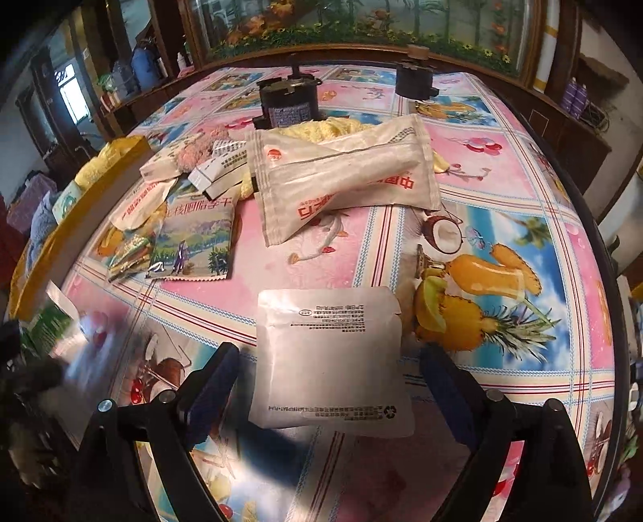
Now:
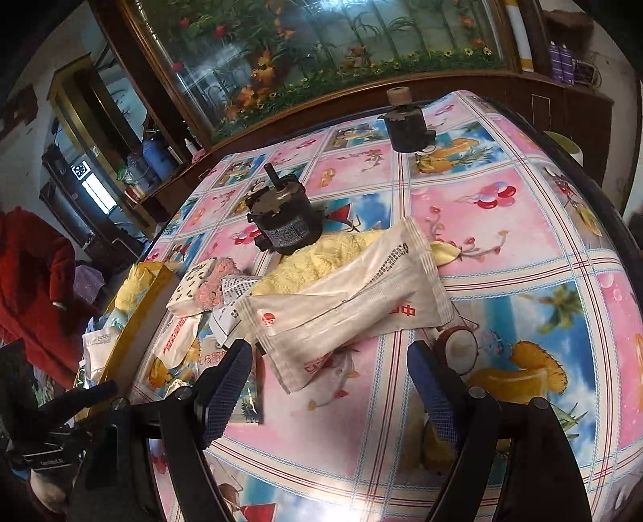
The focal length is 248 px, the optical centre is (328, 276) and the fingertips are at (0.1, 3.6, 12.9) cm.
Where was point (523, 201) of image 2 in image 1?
[506, 156]
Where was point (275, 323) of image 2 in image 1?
[280, 159]
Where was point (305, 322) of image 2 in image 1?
[315, 159]
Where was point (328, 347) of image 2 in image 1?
[331, 189]
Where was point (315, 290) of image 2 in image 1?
[323, 145]
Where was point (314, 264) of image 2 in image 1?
[322, 132]
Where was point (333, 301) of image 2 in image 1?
[343, 152]
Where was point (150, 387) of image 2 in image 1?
[97, 258]
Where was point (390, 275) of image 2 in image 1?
[400, 143]
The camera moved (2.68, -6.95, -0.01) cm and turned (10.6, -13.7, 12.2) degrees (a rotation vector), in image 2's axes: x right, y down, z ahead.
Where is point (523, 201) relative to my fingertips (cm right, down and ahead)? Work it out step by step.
In image 1: (506, 156)
Lens distortion: too large to triangulate
Depth by eye ≈ 16.7 cm
Right of the camera ≈ 17.9 cm
Down from the camera ≈ -6.9 cm
Offset = (right, down, depth) - fingertips = (17.9, -6.9, 16.7) - (0.1, 3.6, 12.9) = (17.8, -10.5, 3.8) cm
Would closing now pinch that exact spot? no
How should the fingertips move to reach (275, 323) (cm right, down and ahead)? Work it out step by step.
In image 1: (280, 159)
Lens distortion: too large to triangulate
Depth by eye ≈ 14.9 cm
Right of the camera = (x - centre x) · depth / focal length = (275 - 328) · 14.9 / 248 = -3.2 cm
Down from the camera = (y - centre y) · depth / focal length = (323 - 276) · 14.9 / 248 = 2.8 cm
Offset = (right, down, depth) - fingertips = (-3.2, 2.8, 14.9) - (0.1, 3.6, 12.9) = (-3.3, -0.8, 2.0) cm
Would closing now pinch that exact spot? no
